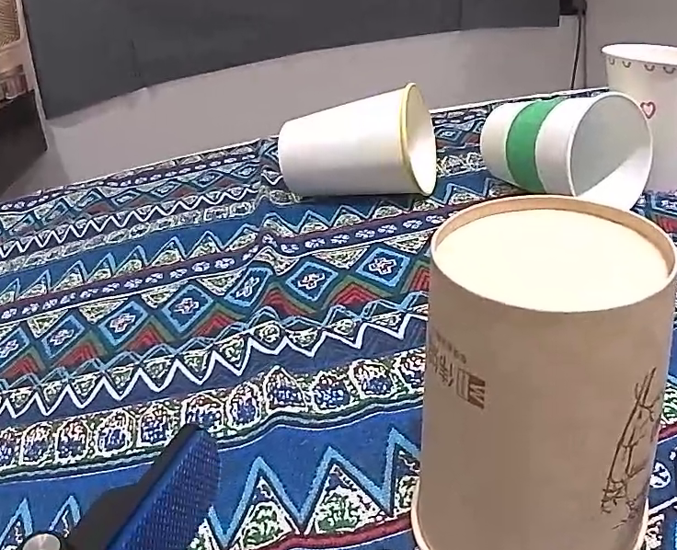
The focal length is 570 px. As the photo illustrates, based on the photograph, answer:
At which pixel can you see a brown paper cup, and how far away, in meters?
(543,399), 0.095 meters

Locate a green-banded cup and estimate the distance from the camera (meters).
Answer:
(566, 151), 0.270 meters

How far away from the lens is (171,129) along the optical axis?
1.14 metres

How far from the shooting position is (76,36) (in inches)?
39.63

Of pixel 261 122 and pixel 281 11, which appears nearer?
pixel 281 11

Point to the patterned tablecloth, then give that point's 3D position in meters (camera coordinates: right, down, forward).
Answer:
(14, 353), at (-0.178, 0.041, 0.269)

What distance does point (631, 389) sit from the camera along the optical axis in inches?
3.68

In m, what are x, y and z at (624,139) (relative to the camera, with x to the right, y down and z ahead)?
(0.169, -0.083, 0.304)

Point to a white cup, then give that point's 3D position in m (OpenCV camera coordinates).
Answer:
(667, 114), at (0.192, -0.097, 0.286)

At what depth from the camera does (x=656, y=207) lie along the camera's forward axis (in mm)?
301

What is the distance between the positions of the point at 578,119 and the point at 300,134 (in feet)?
0.57

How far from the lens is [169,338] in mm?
260

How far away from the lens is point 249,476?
7.01 inches

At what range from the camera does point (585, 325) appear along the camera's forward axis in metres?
0.09

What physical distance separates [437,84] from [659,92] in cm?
95.4

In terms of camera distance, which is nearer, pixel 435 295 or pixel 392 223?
pixel 435 295

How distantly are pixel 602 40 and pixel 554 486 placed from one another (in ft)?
4.21

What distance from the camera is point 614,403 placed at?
94 mm

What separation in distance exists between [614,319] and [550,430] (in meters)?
0.03

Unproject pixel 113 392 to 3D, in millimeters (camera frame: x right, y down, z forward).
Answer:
(-99, 50, 231)

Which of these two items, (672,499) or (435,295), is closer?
(435,295)
